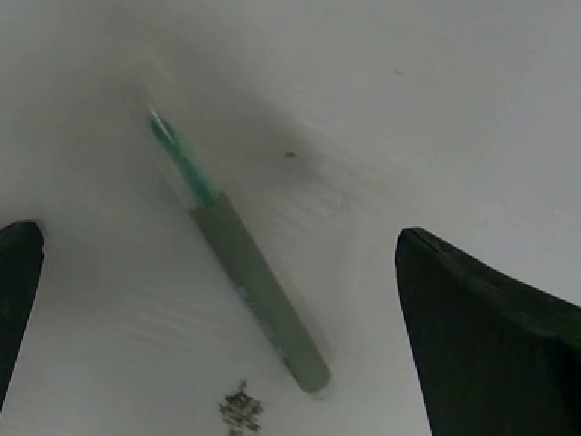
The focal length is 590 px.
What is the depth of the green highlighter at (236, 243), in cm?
16.6
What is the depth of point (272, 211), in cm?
16.9
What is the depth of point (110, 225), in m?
0.155
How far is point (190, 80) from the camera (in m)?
0.149
